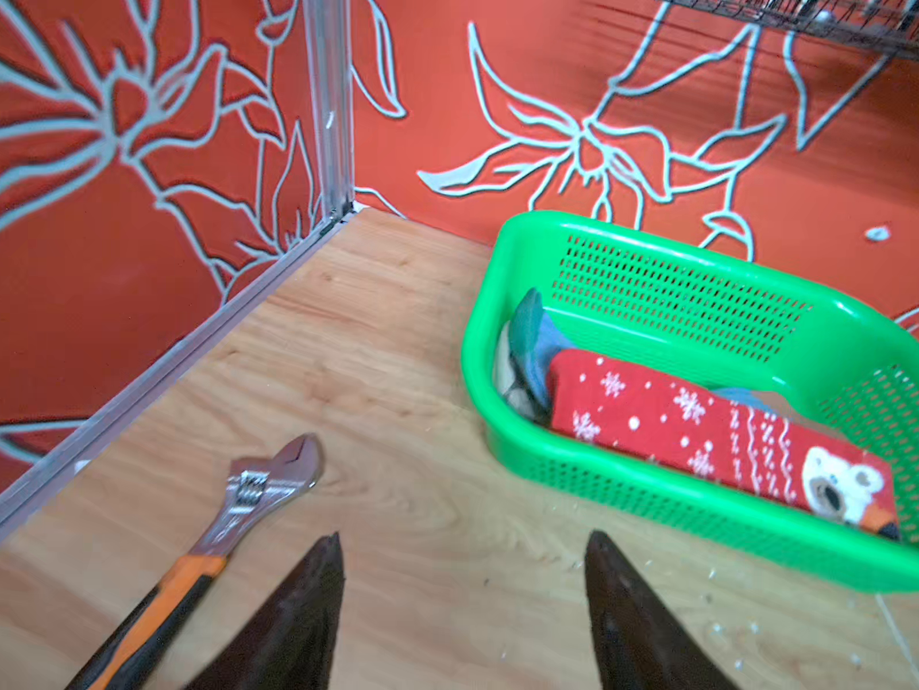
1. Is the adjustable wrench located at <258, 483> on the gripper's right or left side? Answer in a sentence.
For alignment with the adjustable wrench located at <258, 483>, the direction of travel is left.
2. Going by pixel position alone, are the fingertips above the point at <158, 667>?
Yes.
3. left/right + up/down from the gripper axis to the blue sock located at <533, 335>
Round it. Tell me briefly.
Shift 6 centimeters right and 4 centimeters down.
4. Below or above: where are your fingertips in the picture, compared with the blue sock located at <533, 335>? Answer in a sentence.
In the picture, the fingertips are below the blue sock located at <533, 335>.
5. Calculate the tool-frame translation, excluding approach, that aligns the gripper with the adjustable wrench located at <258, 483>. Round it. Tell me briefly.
It's 13 centimeters left and 11 centimeters down.
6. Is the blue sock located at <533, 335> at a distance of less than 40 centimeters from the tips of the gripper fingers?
yes
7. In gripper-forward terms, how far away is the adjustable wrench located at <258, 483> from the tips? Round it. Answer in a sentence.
Moving straight along its axis, the tool tip reaches the level of the adjustable wrench located at <258, 483> after 12 centimeters.
